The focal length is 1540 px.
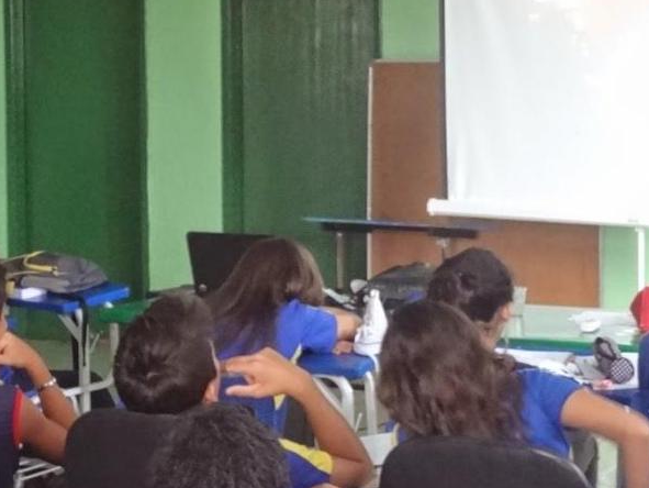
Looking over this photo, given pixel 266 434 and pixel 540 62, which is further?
pixel 540 62

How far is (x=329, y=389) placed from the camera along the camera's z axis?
528 cm

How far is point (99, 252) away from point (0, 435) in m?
4.68

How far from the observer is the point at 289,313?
4.20 metres

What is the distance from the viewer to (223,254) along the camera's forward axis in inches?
205

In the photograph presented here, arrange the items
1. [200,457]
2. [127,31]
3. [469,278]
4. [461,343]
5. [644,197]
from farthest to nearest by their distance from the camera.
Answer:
[127,31] > [644,197] > [469,278] > [461,343] > [200,457]

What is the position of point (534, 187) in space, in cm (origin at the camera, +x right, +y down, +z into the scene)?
(90, -24, 666)

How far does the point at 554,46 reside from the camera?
21.5 feet

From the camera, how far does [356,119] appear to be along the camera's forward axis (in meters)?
7.33

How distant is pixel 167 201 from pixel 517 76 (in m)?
2.05

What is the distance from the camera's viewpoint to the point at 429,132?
699 centimetres

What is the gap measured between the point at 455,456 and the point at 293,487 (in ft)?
1.14

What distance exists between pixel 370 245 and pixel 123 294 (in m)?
1.88

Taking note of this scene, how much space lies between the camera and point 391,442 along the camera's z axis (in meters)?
3.61

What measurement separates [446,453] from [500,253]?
14.0 ft

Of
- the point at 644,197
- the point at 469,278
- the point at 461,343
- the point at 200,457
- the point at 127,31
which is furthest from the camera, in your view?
the point at 127,31

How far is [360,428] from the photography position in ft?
19.2

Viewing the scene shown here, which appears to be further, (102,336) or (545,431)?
(102,336)

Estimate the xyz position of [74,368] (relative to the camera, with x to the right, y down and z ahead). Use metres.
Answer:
(-1.08, 0.54, 6.66)

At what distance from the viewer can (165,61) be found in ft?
25.2

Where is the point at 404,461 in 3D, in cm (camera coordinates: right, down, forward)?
(14, 38, 276)

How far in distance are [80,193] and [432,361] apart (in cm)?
540

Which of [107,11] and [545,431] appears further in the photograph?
[107,11]
